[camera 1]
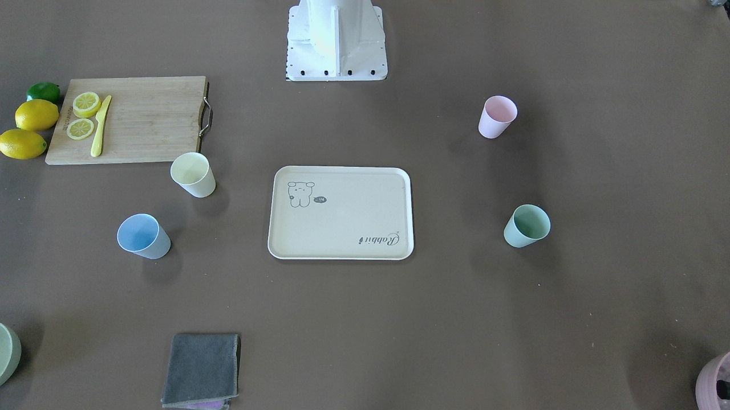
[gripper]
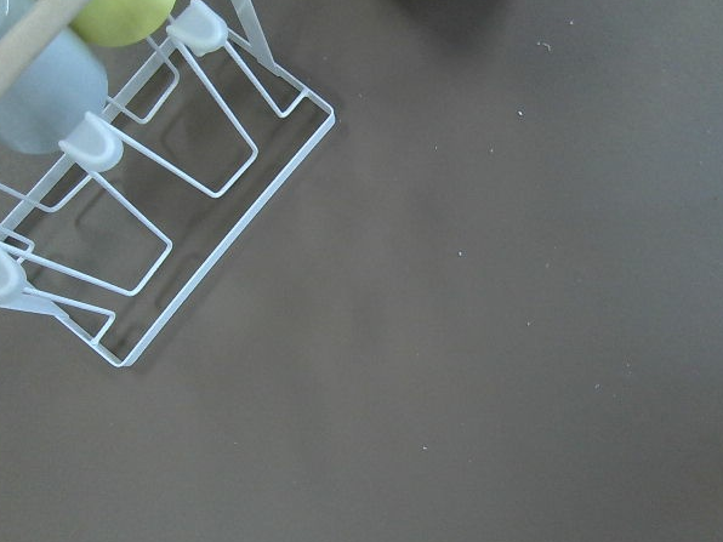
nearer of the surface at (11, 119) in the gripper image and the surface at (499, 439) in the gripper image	The surface at (11, 119) in the gripper image.
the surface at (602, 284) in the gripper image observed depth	38.2cm.
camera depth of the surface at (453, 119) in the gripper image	40.4cm.
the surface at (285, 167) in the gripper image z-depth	39.3cm.
